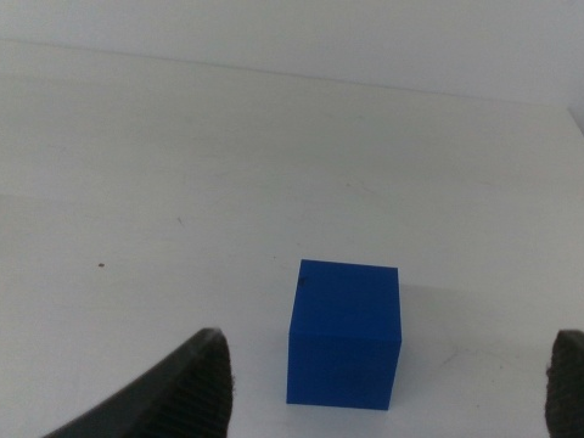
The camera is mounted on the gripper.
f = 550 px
- Along the approach vector, what's the offset from the TCP to the blue cube?
- Around 11.4 centimetres forward.
- Relative to where the hand is now, is the blue cube left or right?
- Left!
